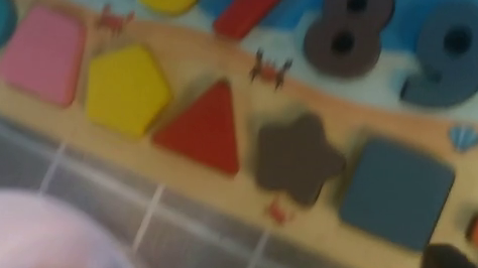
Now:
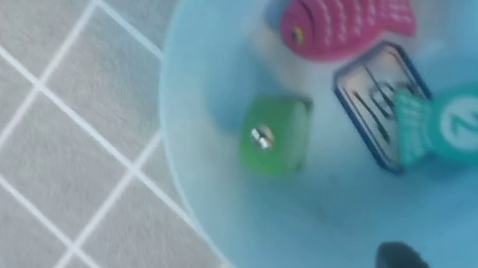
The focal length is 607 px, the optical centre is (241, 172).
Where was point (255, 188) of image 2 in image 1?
out of view
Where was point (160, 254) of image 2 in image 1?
out of view
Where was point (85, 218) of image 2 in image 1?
out of view
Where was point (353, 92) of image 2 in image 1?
out of view
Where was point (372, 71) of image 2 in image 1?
out of view
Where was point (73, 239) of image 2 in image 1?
out of view
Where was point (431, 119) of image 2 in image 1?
out of view
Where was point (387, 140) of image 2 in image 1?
out of view
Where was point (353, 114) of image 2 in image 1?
out of view
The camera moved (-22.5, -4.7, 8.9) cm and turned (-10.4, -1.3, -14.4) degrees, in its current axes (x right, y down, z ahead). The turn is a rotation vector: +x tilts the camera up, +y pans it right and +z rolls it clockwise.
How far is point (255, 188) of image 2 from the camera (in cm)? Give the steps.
Same point in image 1: out of view, so can't triangulate
Depth: about 19.5 cm
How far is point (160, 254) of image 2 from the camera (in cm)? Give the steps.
Same point in image 1: out of view, so can't triangulate
Depth: about 22.8 cm
